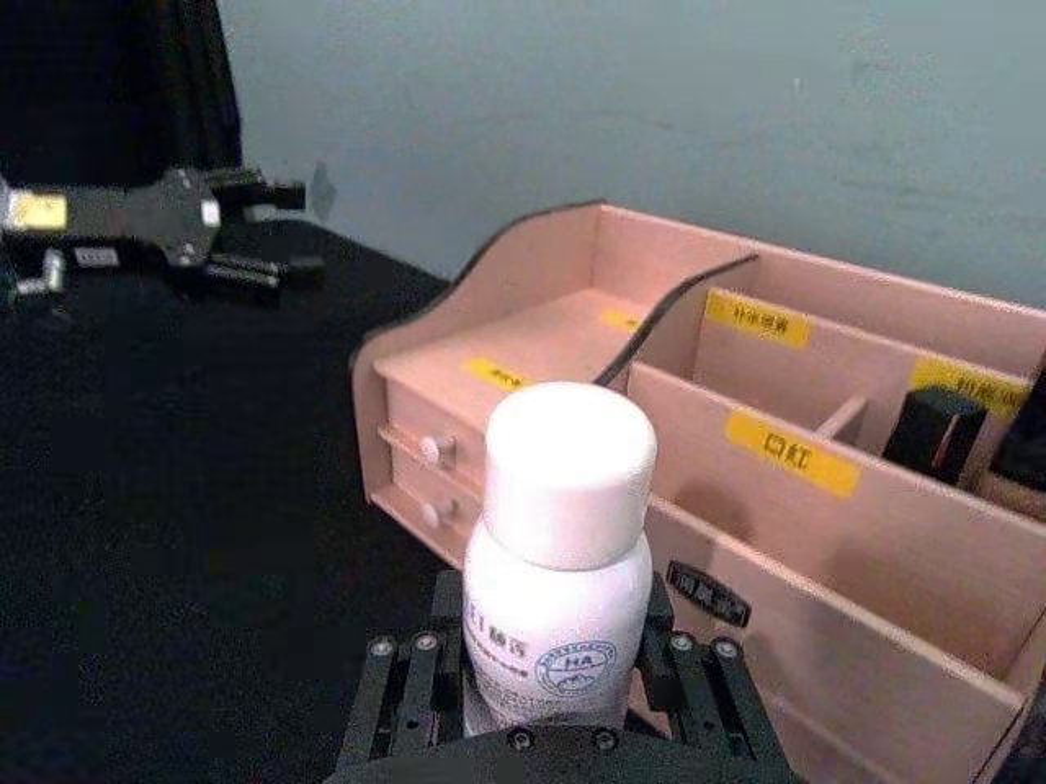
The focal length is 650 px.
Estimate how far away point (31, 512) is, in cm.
33.8
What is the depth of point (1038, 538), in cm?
18.8
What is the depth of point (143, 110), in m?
0.840
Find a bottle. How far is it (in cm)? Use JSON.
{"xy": [558, 556], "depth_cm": 11.8}
